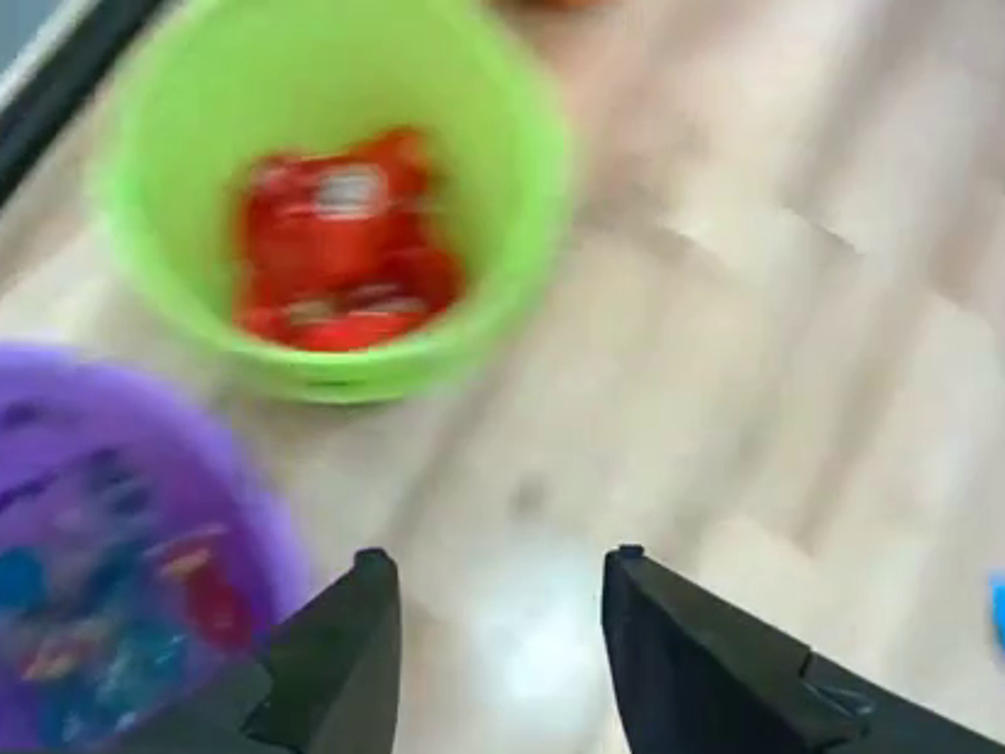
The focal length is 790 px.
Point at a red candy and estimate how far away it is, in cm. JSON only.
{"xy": [354, 272], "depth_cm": 31.3}
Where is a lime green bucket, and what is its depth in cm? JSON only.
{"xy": [262, 76], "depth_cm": 30.4}
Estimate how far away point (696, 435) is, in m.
0.370
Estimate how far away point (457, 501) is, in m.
0.354
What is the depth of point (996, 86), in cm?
42.6
